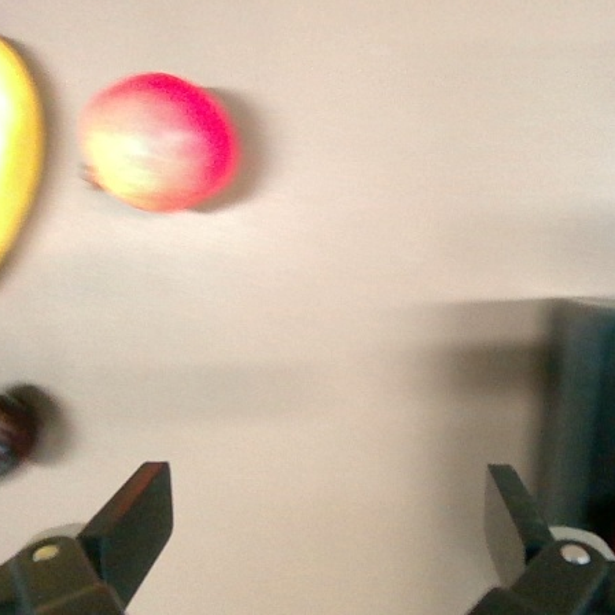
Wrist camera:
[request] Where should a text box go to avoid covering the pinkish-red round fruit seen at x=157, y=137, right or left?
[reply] right
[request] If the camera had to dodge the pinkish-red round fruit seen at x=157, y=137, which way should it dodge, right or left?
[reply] right
